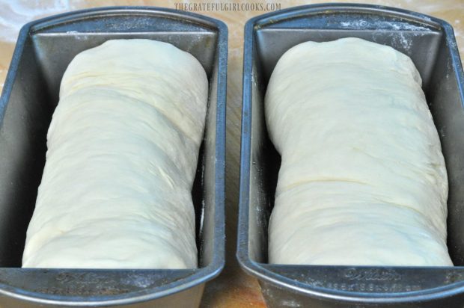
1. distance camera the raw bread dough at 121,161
Approx. 622 mm.
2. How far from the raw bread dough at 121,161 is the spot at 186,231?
Approx. 63 mm.
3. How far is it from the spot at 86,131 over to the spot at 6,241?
Approx. 92 mm.
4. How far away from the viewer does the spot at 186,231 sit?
Approx. 622 mm.
